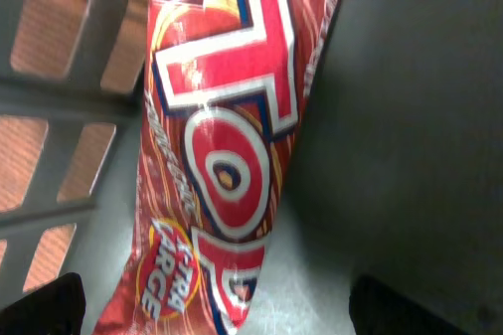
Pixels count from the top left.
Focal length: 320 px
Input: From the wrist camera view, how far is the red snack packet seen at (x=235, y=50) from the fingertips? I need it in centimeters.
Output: Approx. 6.7 cm
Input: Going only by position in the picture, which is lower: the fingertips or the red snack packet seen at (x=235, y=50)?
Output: The fingertips
